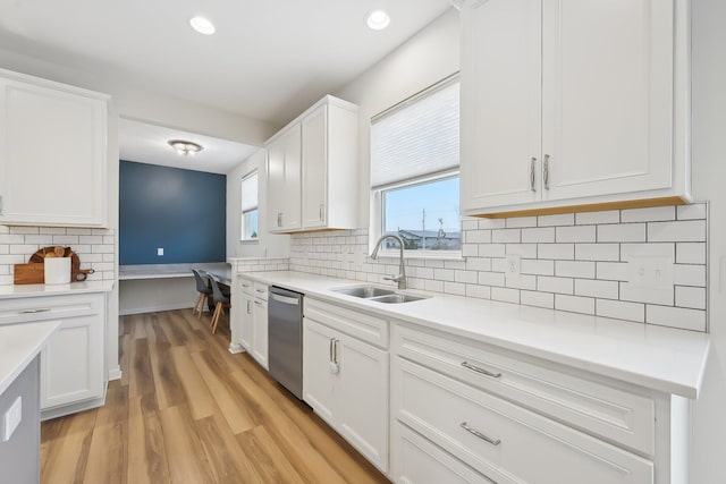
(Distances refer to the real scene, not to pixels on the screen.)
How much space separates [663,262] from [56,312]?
11.1 ft

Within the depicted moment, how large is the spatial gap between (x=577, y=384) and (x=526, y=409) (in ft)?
0.64

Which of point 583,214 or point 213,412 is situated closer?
point 583,214

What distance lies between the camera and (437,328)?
1.26m

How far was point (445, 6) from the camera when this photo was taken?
1.98 meters

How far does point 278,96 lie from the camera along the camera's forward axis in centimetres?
316

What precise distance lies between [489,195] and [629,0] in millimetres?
770

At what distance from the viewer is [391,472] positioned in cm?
152

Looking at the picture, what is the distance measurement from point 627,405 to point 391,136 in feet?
7.01

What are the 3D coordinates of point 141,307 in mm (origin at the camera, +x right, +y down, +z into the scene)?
(-3771, 1119, 5379)

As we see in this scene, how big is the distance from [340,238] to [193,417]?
1.77m

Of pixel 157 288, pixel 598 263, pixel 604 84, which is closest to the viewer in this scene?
pixel 604 84

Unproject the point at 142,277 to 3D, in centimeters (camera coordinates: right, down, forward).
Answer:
(-323, 51, 463)

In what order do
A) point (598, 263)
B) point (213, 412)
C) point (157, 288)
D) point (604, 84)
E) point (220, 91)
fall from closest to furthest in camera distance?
point (604, 84) < point (598, 263) < point (213, 412) < point (220, 91) < point (157, 288)

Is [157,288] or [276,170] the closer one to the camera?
[276,170]

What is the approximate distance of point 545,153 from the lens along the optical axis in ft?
4.13

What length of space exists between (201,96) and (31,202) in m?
1.65

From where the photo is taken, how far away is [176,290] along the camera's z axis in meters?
5.68

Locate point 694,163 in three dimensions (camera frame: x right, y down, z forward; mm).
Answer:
(1180, -278, 1125)

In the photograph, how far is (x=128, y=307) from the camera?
17.3 feet

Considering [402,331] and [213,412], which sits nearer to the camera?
[402,331]

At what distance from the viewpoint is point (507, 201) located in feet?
4.52

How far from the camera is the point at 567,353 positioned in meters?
0.90
